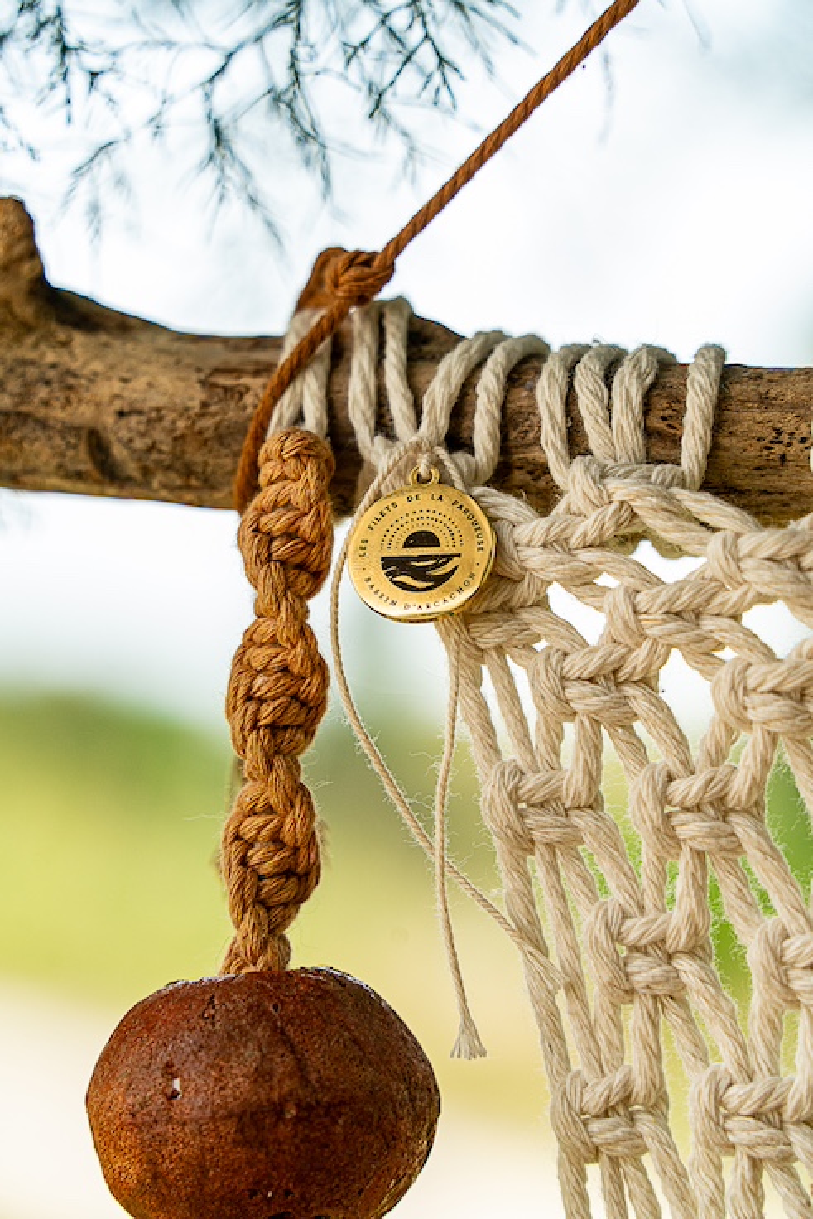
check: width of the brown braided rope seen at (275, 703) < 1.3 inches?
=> yep
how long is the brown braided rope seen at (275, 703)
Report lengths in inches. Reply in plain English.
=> In real life, the brown braided rope seen at (275, 703) is about 4 inches long.
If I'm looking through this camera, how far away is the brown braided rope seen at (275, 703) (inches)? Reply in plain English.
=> The camera sees the brown braided rope seen at (275, 703) at a depth of 14 inches.
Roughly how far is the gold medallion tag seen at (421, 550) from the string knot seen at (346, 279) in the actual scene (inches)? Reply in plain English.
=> In the real scene, the gold medallion tag seen at (421, 550) and the string knot seen at (346, 279) are separated by 2 inches, point to point.
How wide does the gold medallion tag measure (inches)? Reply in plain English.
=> To grasp the gold medallion tag, the gripper must open about 1 inch.
